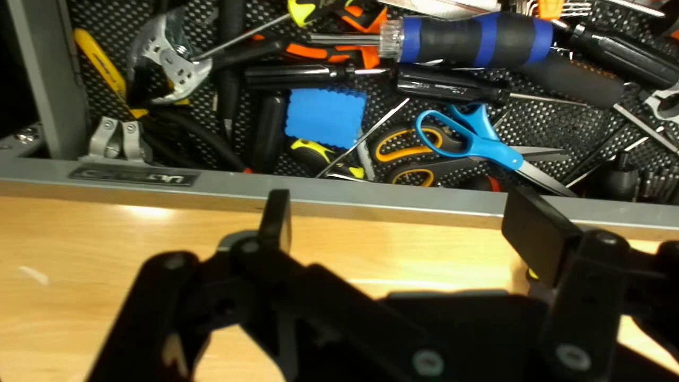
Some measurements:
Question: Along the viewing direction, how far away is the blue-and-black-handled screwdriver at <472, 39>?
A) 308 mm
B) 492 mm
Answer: A

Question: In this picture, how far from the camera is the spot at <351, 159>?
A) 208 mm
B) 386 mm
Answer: B

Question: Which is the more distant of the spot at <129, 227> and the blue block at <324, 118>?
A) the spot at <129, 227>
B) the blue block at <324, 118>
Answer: B

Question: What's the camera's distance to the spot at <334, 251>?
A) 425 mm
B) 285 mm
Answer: B

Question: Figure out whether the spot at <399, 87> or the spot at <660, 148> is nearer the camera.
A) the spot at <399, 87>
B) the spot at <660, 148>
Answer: A

